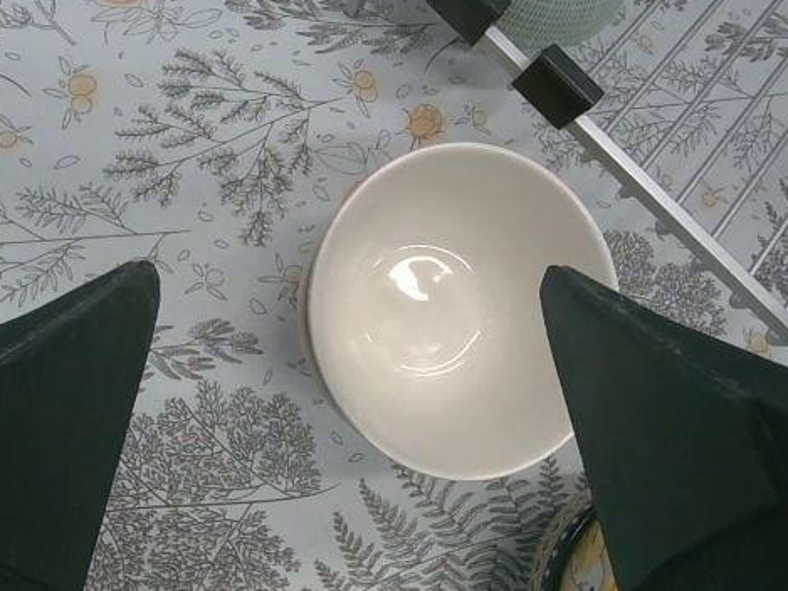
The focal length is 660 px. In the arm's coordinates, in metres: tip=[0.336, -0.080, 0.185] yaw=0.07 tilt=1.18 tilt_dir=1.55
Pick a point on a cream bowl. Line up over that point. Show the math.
Cream bowl: at (422, 319)
Spot straight below the gripper: (308, 316)
Gap right in the image ≈ 0.057 m
Gap up in the image ≈ 0.006 m
Image right, in the arm's axes = (cos(yaw), sin(yaw)) = (cos(0.07), sin(0.07)) = (0.998, 0.070)
Image up, in the arm's axes = (-sin(yaw), cos(yaw)) = (-0.070, 0.998)
Move = gap right * image right + gap up * image up = 0.057 * (0.998, 0.070) + 0.006 * (-0.070, 0.998) = (0.056, 0.010) m
Target = tip + move = (0.336, -0.080) + (0.056, 0.010) = (0.392, -0.070) m
Length of the move = sqrt(0.056^2 + 0.010^2) = 0.057 m
Lined up before moving (within 0.02 m)? 0.057 >= 0.02, so no
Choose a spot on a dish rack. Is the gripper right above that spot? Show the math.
Dish rack: at (639, 182)
Spot straight below the gripper: (308, 316)
Gap right in the image ≈ 0.141 m
Gap up in the image ≈ 0.060 m
Image right, in the arm's axes = (cos(yaw), sin(yaw)) = (cos(0.07), sin(0.07)) = (0.998, 0.070)
Image up, in the arm's axes = (-sin(yaw), cos(yaw)) = (-0.070, 0.998)
Move = gap right * image right + gap up * image up = 0.141 * (0.998, 0.070) + 0.060 * (-0.070, 0.998) = (0.137, 0.070) m
Target = tip + move = (0.336, -0.080) + (0.137, 0.070) = (0.473, -0.010) m
Length of the move = sqrt(0.137^2 + 0.070^2) = 0.154 m
Lined up (within 0.02 m)? 0.154 >= 0.02, so no
